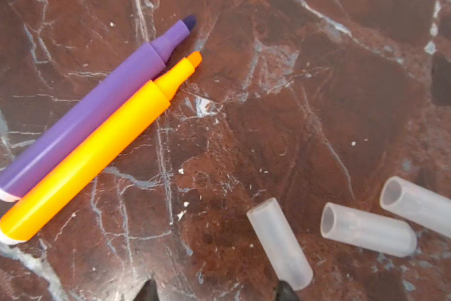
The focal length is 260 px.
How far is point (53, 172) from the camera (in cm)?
12.1
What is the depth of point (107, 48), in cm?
13.8
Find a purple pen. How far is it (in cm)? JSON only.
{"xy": [145, 64], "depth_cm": 12.3}
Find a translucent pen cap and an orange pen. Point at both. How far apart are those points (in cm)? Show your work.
Translucent pen cap: pixel (269, 222), depth ≈ 11.6 cm
Orange pen: pixel (36, 207), depth ≈ 11.9 cm
Difference across the image ≈ 10.7 cm
Depth difference = 11.9 - 11.6 = 0.3 cm
Total distance = √(difference across the image² + depth difference²) = √(10.7² + 0.3²) = 10.7 cm
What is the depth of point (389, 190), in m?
0.12
